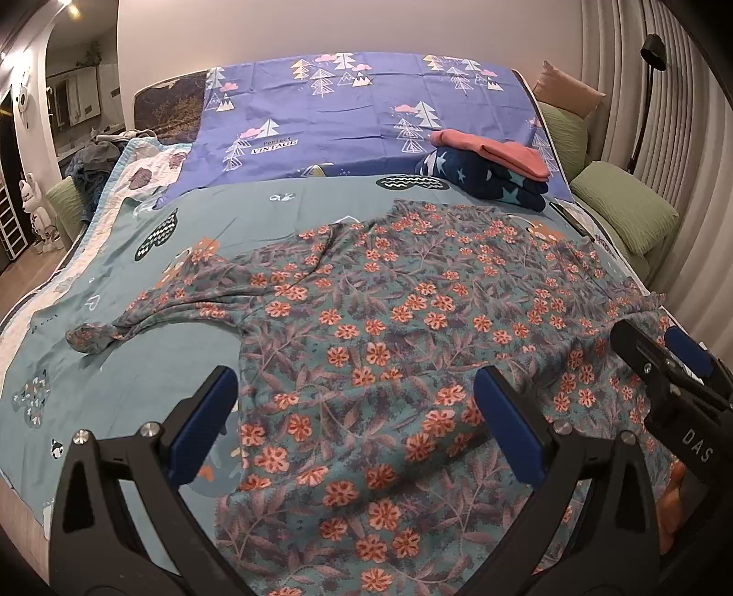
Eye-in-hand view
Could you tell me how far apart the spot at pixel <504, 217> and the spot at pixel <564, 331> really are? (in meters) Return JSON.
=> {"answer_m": 0.222}
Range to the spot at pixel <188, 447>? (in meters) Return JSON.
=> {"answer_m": 0.064}
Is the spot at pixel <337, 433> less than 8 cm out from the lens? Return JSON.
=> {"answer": false}
